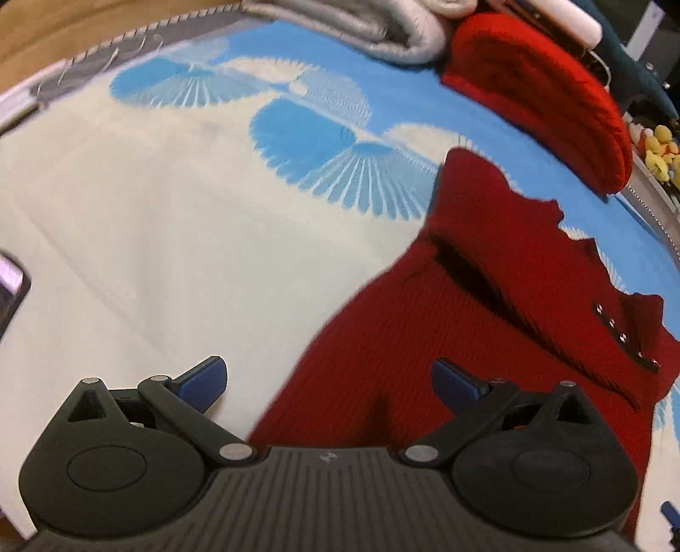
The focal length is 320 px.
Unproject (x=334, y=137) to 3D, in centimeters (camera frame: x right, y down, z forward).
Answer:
(0.1, -18.0, 35.9)

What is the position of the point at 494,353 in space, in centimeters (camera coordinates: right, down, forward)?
(13.2, 5.6, 23.2)

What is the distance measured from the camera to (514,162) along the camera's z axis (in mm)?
491

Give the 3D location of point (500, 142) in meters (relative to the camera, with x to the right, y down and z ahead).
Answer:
(0.334, -0.284, 0.522)

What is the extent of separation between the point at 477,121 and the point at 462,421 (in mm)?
654

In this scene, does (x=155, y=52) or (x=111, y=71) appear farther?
(x=155, y=52)

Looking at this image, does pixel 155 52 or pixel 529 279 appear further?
pixel 155 52

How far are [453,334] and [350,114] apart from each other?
1.103ft

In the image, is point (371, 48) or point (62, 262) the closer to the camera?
point (62, 262)

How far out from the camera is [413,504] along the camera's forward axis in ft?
0.15

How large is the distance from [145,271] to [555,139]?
860 millimetres

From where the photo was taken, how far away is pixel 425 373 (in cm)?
21.0

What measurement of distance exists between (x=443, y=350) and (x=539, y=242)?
0.771 feet

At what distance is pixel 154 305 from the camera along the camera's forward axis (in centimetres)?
20.1

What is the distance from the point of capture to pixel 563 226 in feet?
1.41

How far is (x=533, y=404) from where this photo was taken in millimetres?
80

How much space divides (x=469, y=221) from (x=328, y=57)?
485mm

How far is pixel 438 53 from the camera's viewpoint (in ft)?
1.84

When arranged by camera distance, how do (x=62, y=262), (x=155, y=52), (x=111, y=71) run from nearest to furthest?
(x=62, y=262) → (x=111, y=71) → (x=155, y=52)

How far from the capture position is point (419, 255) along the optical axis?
0.866 ft

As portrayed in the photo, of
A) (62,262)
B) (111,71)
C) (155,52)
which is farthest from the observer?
(155,52)

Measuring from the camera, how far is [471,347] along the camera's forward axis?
0.753 ft

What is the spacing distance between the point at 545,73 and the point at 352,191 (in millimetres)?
596
